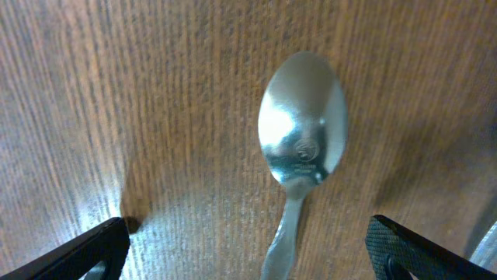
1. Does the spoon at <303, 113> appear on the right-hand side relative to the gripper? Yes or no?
Yes.
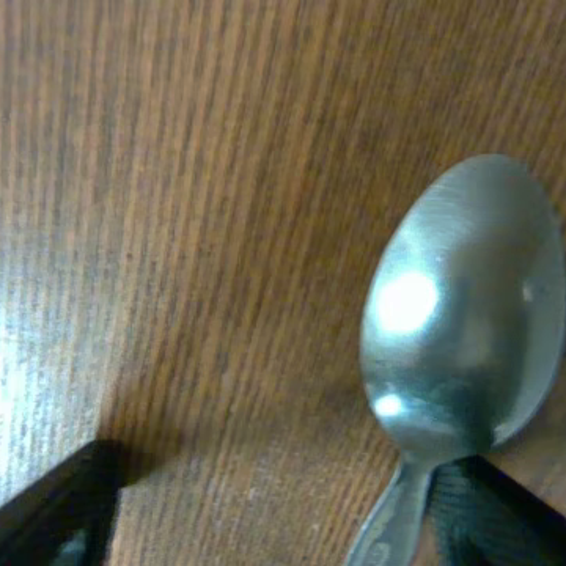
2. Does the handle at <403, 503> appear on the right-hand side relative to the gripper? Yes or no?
Yes.
